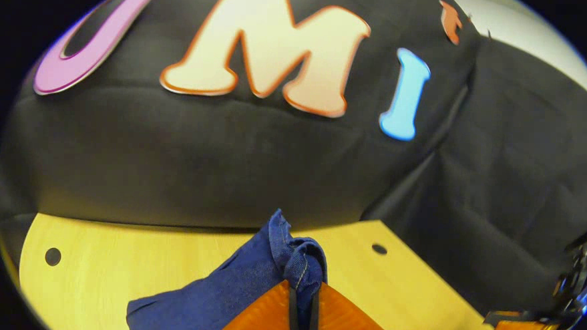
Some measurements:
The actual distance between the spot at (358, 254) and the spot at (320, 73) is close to 0.491 m.
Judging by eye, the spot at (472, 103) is 0.549 m from the camera.
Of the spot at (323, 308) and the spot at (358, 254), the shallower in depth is the spot at (323, 308).
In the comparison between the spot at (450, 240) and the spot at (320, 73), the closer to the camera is the spot at (320, 73).
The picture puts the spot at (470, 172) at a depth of 0.563 m.
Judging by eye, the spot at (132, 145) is 0.276 m from the camera.
